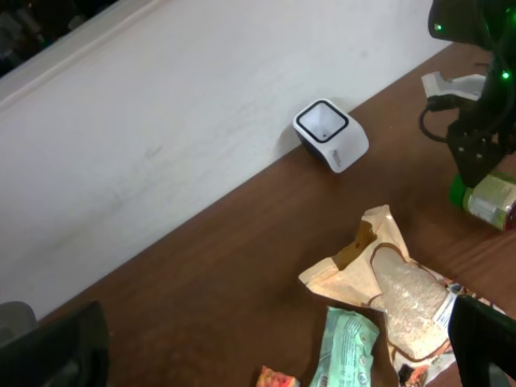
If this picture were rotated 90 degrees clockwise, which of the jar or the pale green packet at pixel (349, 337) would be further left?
the pale green packet
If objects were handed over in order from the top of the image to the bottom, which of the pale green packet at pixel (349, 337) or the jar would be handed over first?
the jar
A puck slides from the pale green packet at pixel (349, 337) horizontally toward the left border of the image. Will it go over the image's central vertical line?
yes
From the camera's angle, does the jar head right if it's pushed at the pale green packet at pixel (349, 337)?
no
